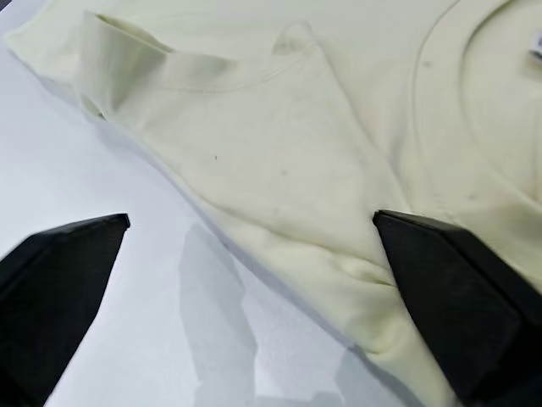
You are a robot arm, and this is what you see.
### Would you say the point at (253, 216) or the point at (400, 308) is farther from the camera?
The point at (253, 216).

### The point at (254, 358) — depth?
~0.113 m.

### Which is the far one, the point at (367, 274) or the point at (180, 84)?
The point at (180, 84).

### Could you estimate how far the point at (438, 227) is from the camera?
~0.069 m.

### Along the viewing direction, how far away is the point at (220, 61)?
~0.154 m.

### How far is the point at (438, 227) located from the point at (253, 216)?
~0.065 m.

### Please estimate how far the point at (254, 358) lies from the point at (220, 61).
~0.162 m.

